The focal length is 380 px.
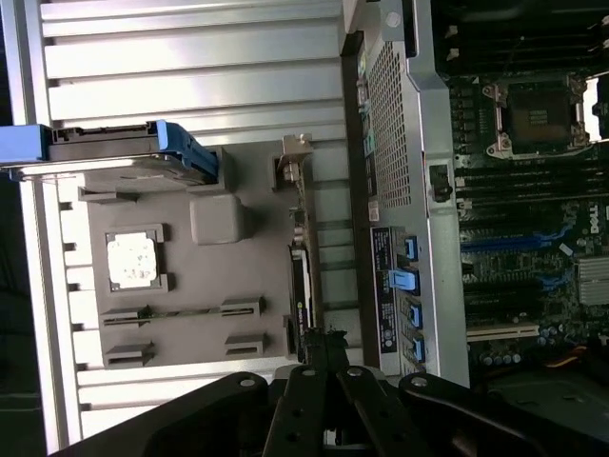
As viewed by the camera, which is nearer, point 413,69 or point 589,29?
point 413,69

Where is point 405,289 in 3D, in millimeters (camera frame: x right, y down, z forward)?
(64, 35, 234)

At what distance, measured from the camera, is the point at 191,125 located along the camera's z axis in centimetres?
36.3

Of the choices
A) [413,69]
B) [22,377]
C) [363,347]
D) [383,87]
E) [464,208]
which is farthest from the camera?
[22,377]

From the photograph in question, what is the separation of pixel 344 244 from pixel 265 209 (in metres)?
0.08

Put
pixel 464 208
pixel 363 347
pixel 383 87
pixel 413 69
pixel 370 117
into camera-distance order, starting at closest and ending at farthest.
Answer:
pixel 413 69 → pixel 383 87 → pixel 370 117 → pixel 464 208 → pixel 363 347

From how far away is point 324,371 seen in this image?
0.359 ft

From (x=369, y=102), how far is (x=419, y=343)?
19.5cm

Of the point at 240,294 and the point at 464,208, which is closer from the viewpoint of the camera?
the point at 464,208

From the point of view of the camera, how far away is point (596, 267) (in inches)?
13.53

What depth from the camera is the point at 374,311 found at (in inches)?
13.92

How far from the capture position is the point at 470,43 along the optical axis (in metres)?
0.34

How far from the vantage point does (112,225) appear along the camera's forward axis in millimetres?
356

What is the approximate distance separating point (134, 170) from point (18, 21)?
0.905 feet

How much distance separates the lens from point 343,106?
13.87 inches

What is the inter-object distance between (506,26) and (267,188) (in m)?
0.27

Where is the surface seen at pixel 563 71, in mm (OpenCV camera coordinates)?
(243, -150, 345)

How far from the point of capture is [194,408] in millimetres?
87

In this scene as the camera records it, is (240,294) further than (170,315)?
Yes

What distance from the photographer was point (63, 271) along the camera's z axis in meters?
0.36

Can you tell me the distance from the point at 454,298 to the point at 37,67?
1.391 feet

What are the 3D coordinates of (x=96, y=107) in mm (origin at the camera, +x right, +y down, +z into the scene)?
(-202, -123, 362)

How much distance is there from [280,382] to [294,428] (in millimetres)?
30
